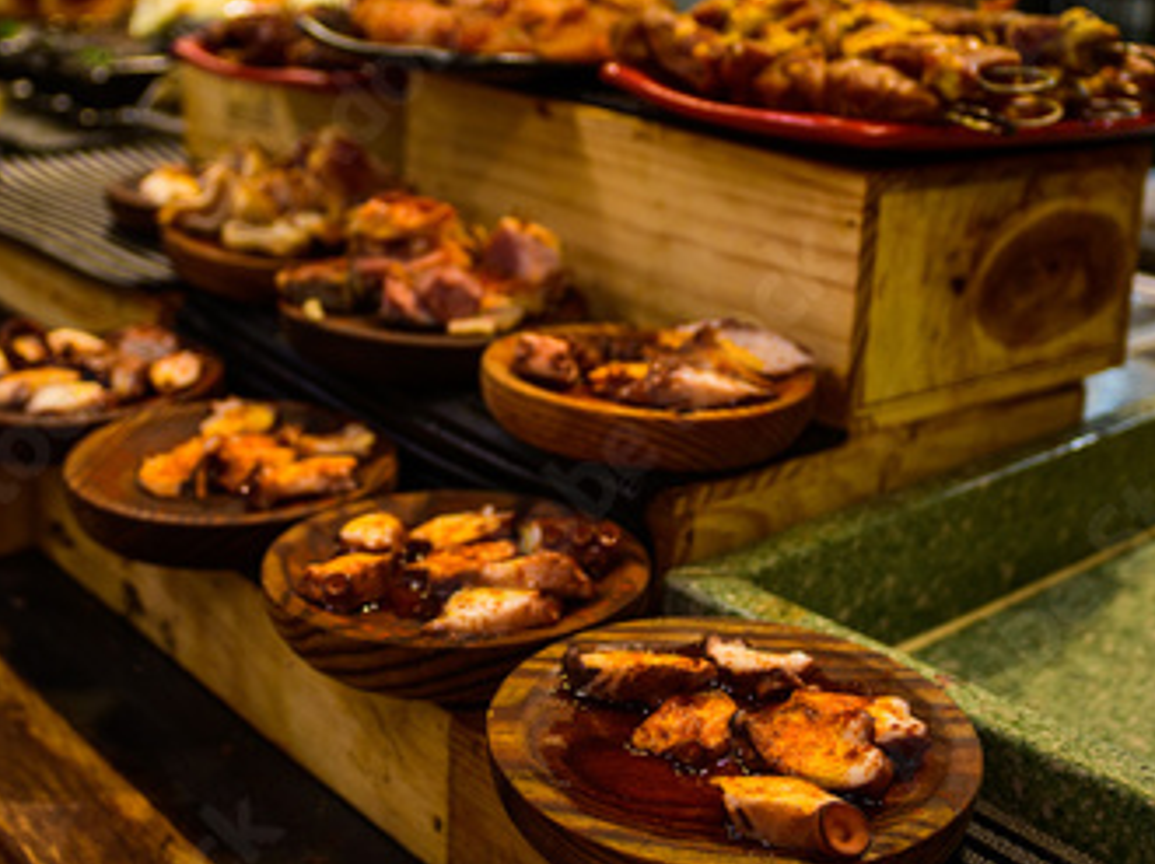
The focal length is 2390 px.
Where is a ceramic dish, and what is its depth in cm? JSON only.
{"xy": [901, 134], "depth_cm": 106.7}
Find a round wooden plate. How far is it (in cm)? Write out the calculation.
Pixel: (687, 816)
Edge pixels: (495, 771), (967, 813)
Apparent span = √((967 - 495)² + (813 - 771)²) = 474 px
Physical span ≈ 17.1 cm
Distance = focal length · physical span / apparent span = 2390 · 17.1 / 474 = 86.2 cm
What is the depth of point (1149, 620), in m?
1.147
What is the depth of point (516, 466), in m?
1.095
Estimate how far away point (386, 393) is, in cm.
119.2
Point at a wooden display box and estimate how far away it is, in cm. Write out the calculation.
Pixel: (813, 243)
Edge pixels: (407, 152), (1121, 313)
Apparent span = √((1121 - 407)² + (313 - 152)²) = 732 px
Physical span ≈ 35.4 cm
Distance = focal length · physical span / apparent span = 2390 · 35.4 / 732 = 115.6 cm
